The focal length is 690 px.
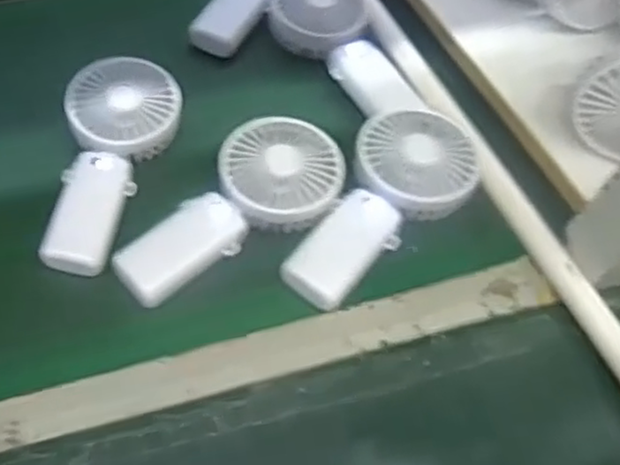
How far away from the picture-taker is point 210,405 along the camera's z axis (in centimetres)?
43.8

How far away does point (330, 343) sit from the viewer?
482 mm

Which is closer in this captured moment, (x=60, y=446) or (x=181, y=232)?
(x=60, y=446)

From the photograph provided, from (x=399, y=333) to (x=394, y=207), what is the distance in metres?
0.09

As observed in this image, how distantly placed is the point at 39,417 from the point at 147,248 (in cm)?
12.7

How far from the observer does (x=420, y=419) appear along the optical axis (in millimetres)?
457

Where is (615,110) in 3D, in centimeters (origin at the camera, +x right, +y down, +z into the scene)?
(21.6, -9.2, 54.5)

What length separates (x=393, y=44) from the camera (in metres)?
0.62

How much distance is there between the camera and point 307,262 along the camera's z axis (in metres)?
0.49

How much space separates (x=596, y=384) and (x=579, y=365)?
14 mm

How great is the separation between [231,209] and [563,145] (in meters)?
0.27

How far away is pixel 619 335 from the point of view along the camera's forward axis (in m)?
0.50

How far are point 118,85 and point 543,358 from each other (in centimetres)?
35.5

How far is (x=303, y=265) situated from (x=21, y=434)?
0.21 metres

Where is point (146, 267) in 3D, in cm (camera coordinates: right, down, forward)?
(-11.2, 2.4, 46.0)

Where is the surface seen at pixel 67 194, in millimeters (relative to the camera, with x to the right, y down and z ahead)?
(-176, -26, 477)

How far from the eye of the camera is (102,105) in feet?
1.68

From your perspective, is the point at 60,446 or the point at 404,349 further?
the point at 404,349

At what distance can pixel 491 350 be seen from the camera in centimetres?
49.2

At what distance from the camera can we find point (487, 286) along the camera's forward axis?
0.53m
